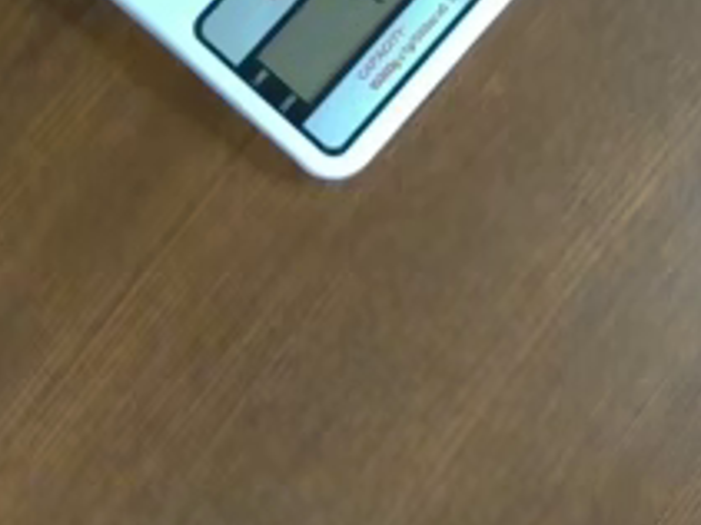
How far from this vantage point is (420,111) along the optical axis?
1.066ft

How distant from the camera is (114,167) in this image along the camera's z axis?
1.048 ft

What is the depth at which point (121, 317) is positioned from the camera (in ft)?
1.040

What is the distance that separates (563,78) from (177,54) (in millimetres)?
116

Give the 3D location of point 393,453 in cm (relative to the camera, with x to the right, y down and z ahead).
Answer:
(1.3, 5.6, 31.9)

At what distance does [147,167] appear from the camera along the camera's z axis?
1.050ft

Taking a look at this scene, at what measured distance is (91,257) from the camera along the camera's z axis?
0.318 metres

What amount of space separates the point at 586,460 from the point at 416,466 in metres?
0.051

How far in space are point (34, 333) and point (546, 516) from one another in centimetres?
15.9

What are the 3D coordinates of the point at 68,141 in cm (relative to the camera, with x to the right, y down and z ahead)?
(-8.4, -3.6, 31.9)

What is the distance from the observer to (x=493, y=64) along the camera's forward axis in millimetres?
327

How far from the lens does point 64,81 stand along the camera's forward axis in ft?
1.051

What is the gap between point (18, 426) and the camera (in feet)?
1.028

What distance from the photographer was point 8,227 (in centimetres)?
31.7

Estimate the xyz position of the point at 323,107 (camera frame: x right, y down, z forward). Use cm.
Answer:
(-0.8, -4.4, 30.6)

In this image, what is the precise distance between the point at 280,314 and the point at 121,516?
0.243 feet

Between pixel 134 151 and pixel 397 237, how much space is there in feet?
0.269
